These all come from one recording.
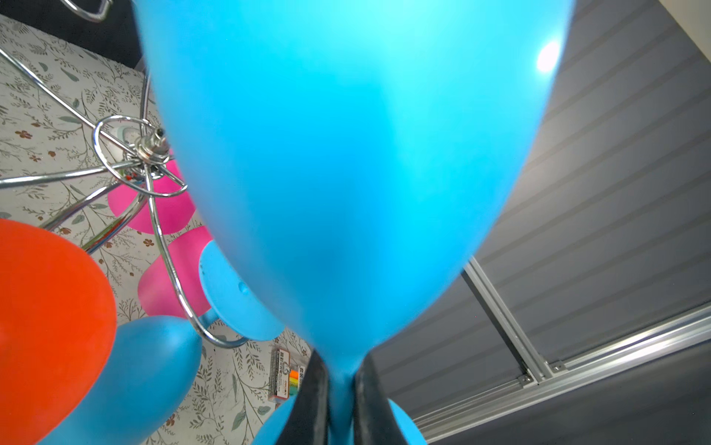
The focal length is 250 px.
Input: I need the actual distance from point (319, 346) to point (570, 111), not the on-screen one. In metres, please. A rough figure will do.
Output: 0.63 m
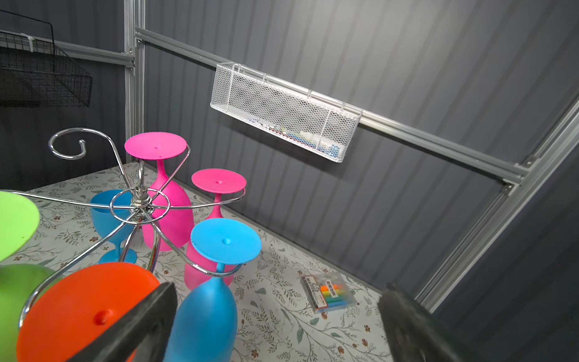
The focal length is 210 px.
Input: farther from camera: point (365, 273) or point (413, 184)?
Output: point (365, 273)
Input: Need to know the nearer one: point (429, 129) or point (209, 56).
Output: point (429, 129)
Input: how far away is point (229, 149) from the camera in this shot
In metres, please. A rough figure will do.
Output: 0.75 m
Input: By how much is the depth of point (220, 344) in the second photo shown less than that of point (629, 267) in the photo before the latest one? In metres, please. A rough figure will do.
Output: 0.24 m
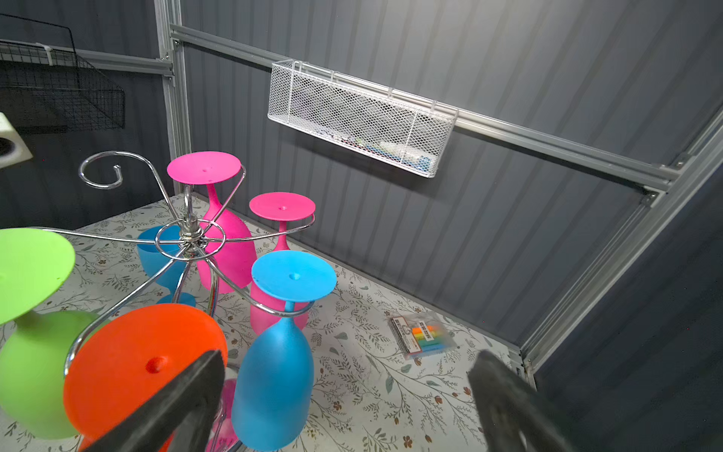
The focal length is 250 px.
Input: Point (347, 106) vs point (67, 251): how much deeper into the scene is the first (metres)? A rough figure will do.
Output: 0.33 m
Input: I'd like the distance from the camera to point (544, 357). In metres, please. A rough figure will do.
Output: 0.62 m
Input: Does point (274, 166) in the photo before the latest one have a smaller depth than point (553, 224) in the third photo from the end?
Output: no
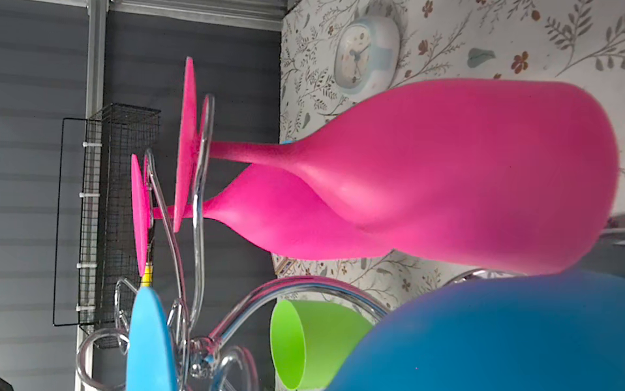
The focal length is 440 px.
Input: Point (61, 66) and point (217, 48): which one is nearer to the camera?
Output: point (61, 66)
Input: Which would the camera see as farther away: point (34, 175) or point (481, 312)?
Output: point (34, 175)
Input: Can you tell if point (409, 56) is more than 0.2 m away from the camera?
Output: yes
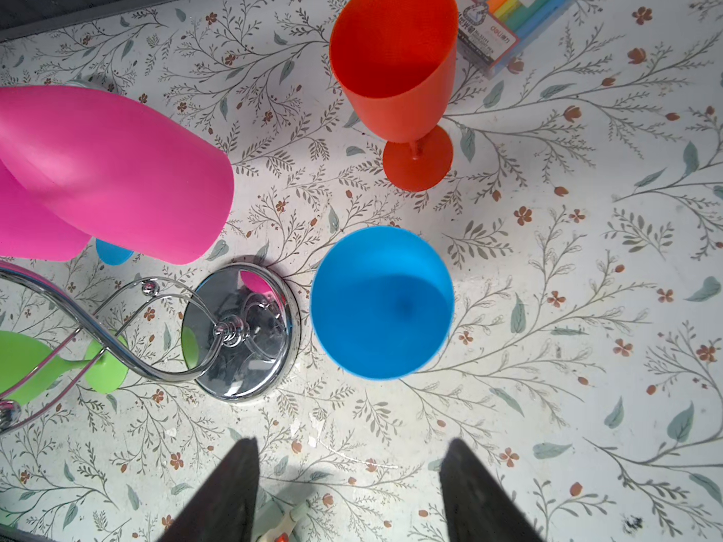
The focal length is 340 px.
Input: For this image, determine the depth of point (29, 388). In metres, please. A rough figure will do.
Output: 0.33 m
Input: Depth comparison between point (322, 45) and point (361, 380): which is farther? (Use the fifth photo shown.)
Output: point (322, 45)
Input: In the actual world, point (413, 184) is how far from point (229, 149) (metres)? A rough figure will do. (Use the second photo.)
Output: 0.59 m
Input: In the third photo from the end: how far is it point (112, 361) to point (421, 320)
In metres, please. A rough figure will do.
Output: 0.62 m
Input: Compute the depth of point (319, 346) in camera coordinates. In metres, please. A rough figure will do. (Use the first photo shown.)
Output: 0.07 m
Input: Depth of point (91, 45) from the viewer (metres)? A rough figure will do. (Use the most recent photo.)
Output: 0.53 m
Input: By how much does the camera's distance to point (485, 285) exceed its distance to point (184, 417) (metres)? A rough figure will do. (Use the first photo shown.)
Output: 0.17 m
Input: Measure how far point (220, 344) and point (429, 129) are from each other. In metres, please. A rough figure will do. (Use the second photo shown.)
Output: 0.60 m
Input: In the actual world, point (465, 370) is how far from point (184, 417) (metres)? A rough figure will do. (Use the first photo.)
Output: 0.57 m
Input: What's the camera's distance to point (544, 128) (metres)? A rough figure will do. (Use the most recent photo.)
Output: 0.35 m
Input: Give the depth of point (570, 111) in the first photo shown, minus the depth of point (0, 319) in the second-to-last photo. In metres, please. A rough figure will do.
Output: -0.21 m
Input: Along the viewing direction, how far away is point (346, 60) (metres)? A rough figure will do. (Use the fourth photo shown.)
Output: 0.65 m
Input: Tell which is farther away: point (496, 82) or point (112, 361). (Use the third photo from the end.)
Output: point (496, 82)
